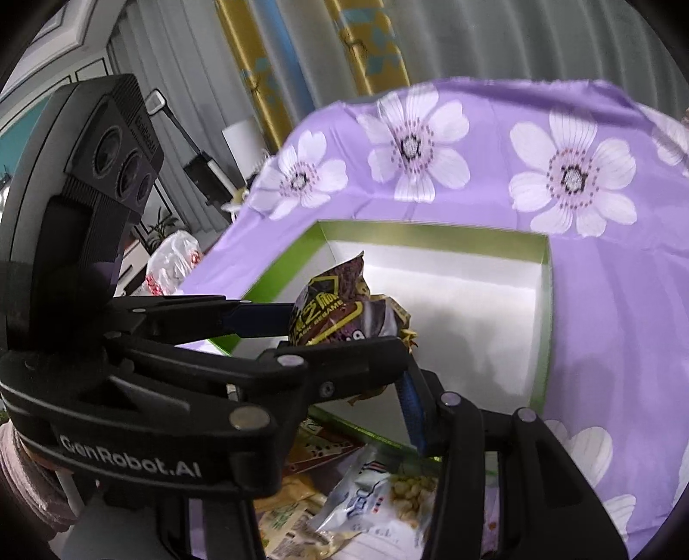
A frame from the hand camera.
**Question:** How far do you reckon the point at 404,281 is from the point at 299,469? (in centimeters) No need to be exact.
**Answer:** 23

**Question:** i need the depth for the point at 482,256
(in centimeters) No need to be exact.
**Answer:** 24

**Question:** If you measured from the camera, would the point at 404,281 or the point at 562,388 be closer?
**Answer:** point at 562,388

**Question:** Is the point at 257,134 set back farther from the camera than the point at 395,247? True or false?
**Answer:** True

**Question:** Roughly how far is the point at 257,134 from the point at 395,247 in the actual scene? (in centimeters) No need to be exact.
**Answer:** 104

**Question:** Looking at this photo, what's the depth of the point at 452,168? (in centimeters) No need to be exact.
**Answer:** 41

